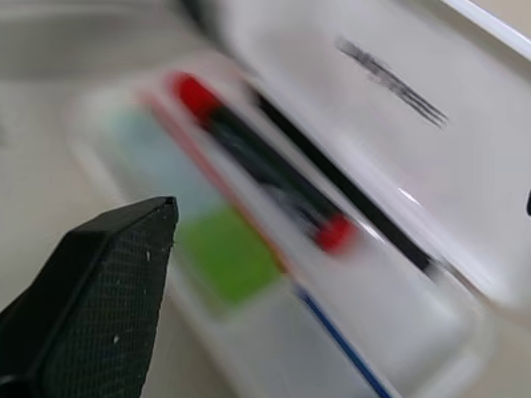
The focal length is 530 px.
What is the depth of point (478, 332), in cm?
20.6
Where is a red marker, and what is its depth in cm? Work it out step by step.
Pixel: (319, 219)
Edge pixels: (248, 173), (273, 148)
Size in pixels = sqrt((273 - 248)^2 + (173 - 148)^2) = 35 px
Actual size ≈ 1.6 cm
Distance = focal length * actual size / size in pixels = 530 * 1.6 / 35 = 24.2 cm
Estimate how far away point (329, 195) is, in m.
0.23
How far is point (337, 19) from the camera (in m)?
0.23
